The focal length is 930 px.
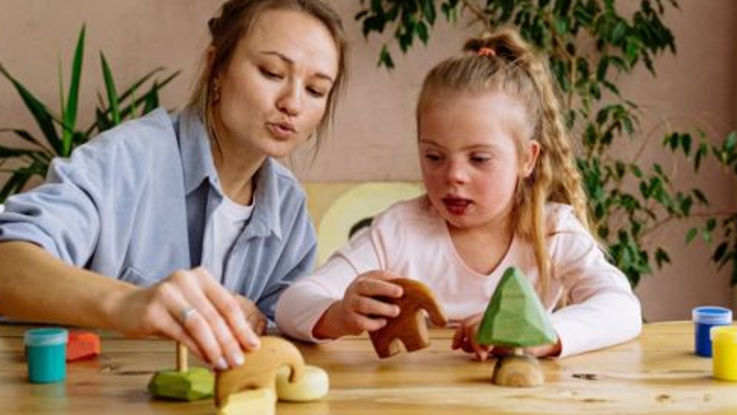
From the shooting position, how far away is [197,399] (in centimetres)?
112

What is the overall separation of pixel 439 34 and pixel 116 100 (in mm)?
1178

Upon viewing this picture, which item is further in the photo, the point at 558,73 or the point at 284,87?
the point at 558,73

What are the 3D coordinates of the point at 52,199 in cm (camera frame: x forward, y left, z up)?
(151, 52, 1)

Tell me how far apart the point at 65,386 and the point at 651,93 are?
8.99 ft

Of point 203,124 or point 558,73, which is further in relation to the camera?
point 558,73

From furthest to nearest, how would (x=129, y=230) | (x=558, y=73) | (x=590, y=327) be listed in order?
1. (x=558, y=73)
2. (x=129, y=230)
3. (x=590, y=327)

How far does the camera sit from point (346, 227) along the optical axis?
11.2 ft

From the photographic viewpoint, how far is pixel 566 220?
5.81ft

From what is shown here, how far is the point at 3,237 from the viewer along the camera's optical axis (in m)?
1.32

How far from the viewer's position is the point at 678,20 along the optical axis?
3.40 m

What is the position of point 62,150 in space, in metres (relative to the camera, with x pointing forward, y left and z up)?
(3.16, 1.04, 0.19)

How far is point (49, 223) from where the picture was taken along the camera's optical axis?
1431mm

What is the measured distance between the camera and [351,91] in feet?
11.4

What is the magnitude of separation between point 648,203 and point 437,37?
98 centimetres

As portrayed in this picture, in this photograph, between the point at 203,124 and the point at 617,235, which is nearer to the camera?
the point at 203,124

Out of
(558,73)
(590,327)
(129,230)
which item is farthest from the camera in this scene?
(558,73)

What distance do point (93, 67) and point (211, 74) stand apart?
176 centimetres

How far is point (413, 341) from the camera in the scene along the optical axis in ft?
4.41

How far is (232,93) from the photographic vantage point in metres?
1.79

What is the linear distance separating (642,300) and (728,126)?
2.34 ft

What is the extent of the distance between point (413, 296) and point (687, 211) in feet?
6.48

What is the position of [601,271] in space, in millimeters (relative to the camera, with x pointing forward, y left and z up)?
(1648, -410, -114)
